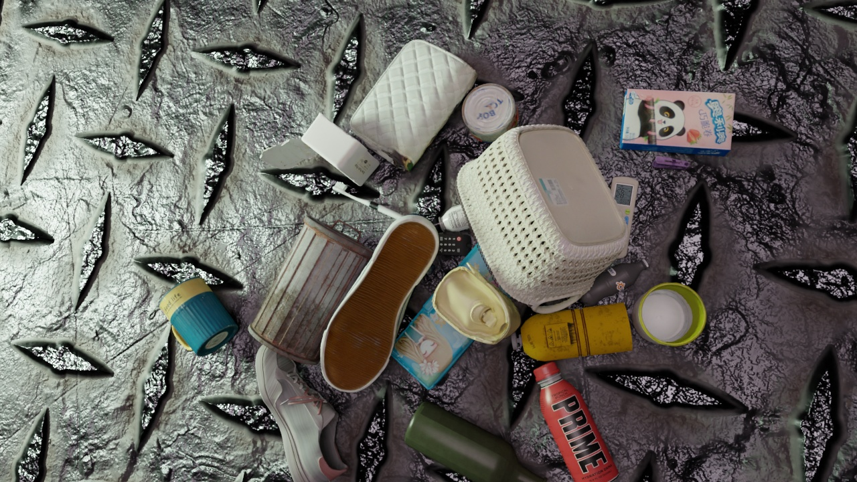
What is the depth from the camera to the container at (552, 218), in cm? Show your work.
Edge pixels: (497, 137), (585, 294)
Physical size across the view ≈ 24.7 cm
Size in the image = √((585 - 497)² + (294 - 137)²) = 180 px
Focal length ≈ 610 px
Depth = focal length × physical size / size in the image = 610 × 24.7 / 180 = 83.7 cm
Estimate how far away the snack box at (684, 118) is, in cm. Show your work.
Edge pixels: (622, 118), (732, 125)
Physical size across the view ≈ 16.6 cm
Size in the image = √((732 - 622)² + (125 - 118)²) = 110 px
Depth = focal length × physical size / size in the image = 610 × 16.6 / 110 = 92.1 cm
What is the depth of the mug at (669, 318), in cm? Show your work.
Edge pixels: (632, 314), (706, 314)
Physical size across the view ≈ 10.2 cm
Size in the image = 706 - 632 = 74 px
Depth = focal length × physical size / size in the image = 610 × 10.2 / 74 = 84.1 cm
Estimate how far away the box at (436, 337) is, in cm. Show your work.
Edge pixels: (490, 272), (407, 371)
Physical size across the view ≈ 19.8 cm
Size in the image = √((490 - 407)² + (371 - 272)²) = 129 px
Depth = focal length × physical size / size in the image = 610 × 19.8 / 129 = 93.6 cm
